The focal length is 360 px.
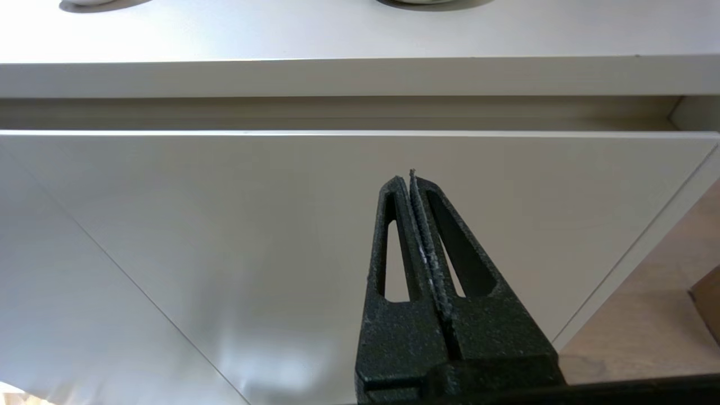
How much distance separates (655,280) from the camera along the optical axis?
1065 millimetres
